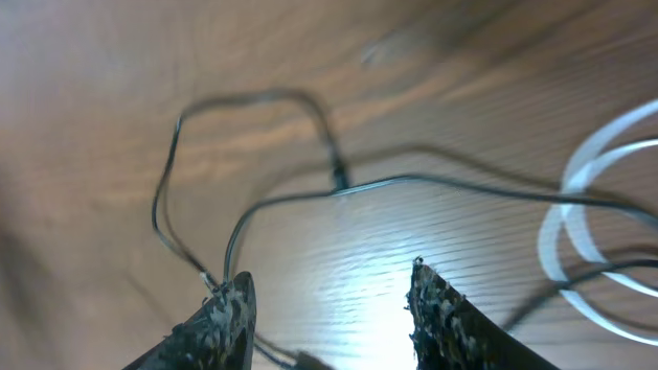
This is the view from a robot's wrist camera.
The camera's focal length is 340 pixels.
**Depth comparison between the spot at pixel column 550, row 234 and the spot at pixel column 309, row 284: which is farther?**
the spot at pixel column 309, row 284

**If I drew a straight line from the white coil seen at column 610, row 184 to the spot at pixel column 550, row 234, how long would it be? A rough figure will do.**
42 mm

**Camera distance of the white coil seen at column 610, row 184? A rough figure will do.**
193 mm

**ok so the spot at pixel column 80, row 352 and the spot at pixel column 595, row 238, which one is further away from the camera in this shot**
the spot at pixel column 80, row 352

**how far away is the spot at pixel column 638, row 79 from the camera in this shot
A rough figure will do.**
182 mm

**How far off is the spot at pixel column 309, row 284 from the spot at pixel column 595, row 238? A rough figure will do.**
191 mm

